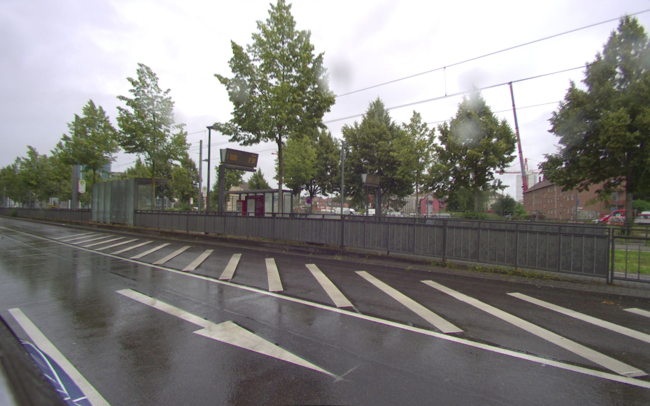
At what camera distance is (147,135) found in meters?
17.3

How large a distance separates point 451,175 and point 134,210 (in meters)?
25.8

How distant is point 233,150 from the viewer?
45.3 feet

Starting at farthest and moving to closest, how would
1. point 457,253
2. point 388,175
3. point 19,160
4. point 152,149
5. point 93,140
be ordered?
point 19,160, point 388,175, point 93,140, point 152,149, point 457,253

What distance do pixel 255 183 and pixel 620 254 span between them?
45.3 metres

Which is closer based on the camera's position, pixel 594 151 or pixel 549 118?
pixel 594 151

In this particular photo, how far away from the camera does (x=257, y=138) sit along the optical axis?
1245cm

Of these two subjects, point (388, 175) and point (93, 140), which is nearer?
point (93, 140)

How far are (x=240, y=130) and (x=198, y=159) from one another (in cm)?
2580

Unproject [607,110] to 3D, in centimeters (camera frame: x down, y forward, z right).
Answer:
(-558, 2125, 1808)

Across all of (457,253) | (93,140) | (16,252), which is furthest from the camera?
(93,140)

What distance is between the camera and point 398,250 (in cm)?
831

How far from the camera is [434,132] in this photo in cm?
2018

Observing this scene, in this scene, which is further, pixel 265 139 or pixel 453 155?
pixel 453 155

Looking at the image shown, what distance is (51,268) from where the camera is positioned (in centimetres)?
839

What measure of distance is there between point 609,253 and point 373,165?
2825 centimetres

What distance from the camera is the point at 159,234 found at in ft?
53.0

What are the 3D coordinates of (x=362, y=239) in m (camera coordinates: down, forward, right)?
(0.97, 8.98, 1.13)

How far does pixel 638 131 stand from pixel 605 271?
22.8 meters

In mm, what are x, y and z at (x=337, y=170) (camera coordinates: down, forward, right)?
(-3545, 39423, 2048)

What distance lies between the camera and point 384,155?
3227 cm

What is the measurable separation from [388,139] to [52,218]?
3169cm

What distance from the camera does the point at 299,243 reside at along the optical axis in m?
10.6
